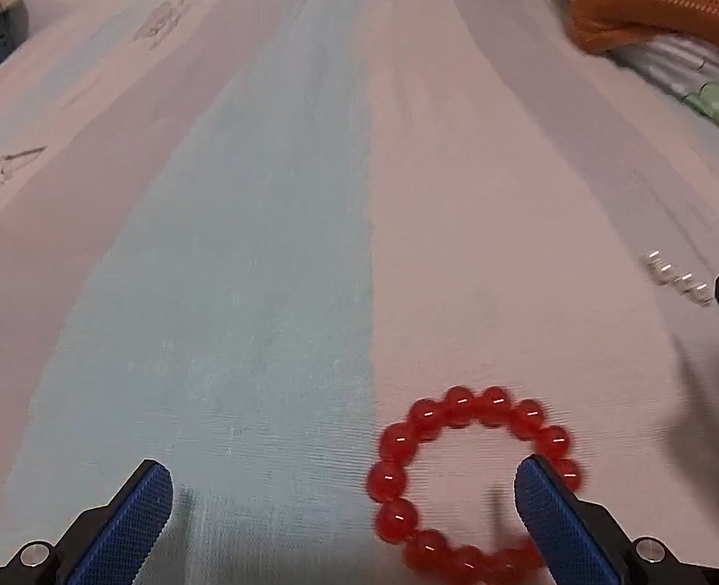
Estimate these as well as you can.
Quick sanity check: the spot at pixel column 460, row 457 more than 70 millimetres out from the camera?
Yes
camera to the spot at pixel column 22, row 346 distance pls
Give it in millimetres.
Approx. 166 millimetres
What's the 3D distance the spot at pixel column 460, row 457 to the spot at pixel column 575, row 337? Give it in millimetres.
Approx. 80 millimetres
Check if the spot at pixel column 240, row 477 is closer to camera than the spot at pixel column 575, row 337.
Yes
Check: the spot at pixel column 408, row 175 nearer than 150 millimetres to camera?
No
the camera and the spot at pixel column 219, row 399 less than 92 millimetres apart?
No
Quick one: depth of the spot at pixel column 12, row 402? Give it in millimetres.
Approx. 144 millimetres
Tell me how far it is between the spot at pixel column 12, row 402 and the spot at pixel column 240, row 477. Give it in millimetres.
Approx. 119 millimetres
